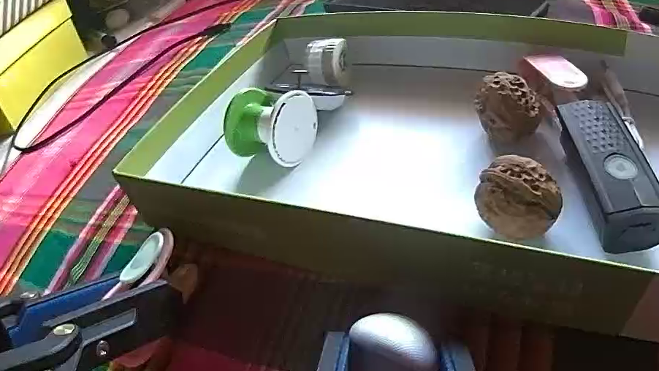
For the log: distance between the shallow box at pixel column 375, row 222 and the walnut at pixel column 516, row 196? ~2.0 in
Tell me the width of the walnut at pixel column 516, row 196 in the real world. ~1.2 in
